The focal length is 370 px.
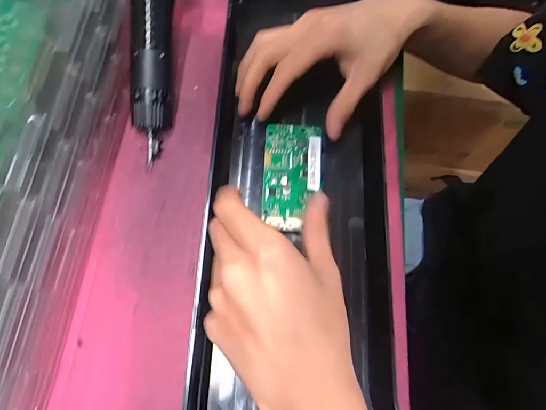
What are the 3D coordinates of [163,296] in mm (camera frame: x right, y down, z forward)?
(-85, 71, 285)

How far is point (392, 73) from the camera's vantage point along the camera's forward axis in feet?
1.039

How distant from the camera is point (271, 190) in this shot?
11.87 inches

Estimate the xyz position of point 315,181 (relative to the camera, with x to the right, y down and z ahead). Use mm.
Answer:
(35, -19, 306)

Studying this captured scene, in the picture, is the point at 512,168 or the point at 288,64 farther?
the point at 512,168

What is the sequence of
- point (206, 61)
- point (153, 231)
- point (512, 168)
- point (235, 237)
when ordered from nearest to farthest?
point (235, 237) → point (153, 231) → point (206, 61) → point (512, 168)

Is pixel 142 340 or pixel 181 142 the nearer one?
pixel 142 340

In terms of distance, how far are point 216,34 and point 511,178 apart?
35.2 centimetres

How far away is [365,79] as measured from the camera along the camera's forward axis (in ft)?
0.973

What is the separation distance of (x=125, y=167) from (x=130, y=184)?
0.017 metres

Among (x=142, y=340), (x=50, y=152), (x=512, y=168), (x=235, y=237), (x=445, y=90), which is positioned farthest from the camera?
(x=445, y=90)

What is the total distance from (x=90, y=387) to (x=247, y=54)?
28.6 cm

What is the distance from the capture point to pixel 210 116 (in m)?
0.340

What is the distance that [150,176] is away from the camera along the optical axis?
12.44 inches

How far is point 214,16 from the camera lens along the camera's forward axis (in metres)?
0.368

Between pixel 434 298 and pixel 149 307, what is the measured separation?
32.6 centimetres

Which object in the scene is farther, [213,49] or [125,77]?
[213,49]

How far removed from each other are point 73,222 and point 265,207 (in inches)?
5.76

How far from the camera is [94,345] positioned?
0.272 metres

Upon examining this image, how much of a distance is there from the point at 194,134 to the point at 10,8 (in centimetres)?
15.5

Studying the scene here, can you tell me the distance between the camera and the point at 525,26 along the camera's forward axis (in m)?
0.332

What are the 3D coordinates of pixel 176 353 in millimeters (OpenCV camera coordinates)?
(-70, 107, 266)

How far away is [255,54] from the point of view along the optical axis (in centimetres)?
30.8
